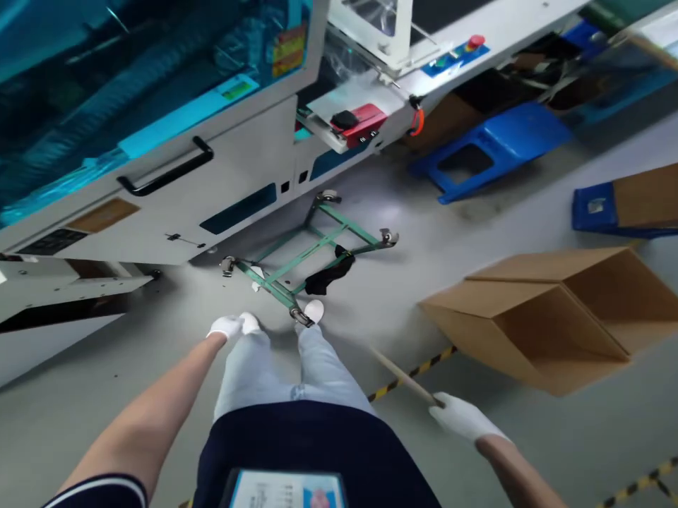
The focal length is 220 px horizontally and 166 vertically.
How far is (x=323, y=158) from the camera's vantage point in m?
0.95

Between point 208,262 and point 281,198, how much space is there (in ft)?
2.19

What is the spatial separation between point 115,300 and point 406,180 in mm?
2063

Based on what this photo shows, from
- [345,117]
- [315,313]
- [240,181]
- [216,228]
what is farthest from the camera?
[315,313]

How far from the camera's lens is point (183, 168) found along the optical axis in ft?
1.25

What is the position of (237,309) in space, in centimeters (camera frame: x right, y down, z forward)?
(-60.6, 44.9, 124.8)

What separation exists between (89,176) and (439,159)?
5.232ft

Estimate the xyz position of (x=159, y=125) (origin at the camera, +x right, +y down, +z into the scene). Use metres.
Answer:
(-0.364, -0.356, 0.380)

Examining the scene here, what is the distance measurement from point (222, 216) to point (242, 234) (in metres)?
0.37

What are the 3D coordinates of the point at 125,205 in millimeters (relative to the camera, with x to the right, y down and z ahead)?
(-494, -152, 411)

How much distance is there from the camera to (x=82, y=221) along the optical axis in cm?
35.3

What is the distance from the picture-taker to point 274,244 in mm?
1297

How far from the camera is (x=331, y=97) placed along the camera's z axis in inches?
22.77

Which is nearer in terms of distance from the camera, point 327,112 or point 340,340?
point 327,112

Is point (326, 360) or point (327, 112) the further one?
point (326, 360)

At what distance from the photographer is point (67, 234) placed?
35.6 cm

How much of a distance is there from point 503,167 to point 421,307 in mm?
1021

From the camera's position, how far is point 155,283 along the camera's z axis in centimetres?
113.0

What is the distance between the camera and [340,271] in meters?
1.36

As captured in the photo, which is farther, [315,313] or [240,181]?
[315,313]

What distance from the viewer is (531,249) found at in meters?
1.97

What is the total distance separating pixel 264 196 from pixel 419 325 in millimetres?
1331

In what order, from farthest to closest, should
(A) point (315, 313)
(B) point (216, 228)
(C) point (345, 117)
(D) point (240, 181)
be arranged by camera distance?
(A) point (315, 313) > (B) point (216, 228) > (D) point (240, 181) > (C) point (345, 117)
